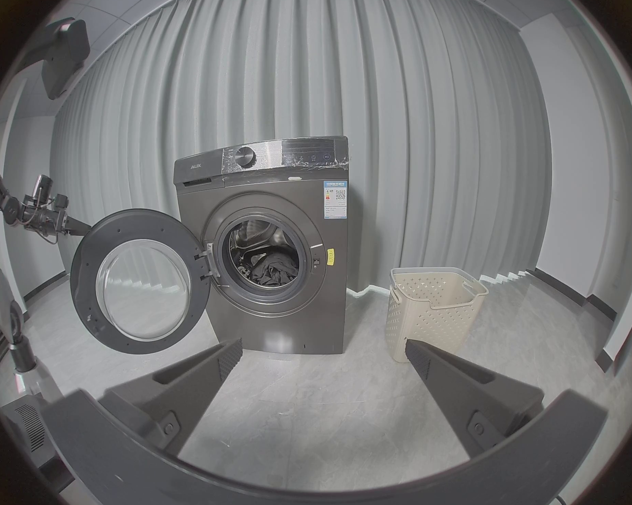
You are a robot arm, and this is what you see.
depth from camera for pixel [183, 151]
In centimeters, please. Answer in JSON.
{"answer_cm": 91.5}
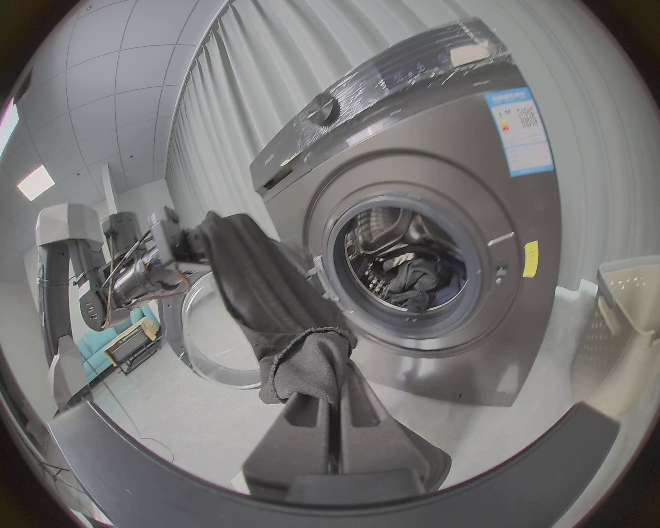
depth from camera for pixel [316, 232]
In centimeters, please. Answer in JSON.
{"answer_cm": 41.8}
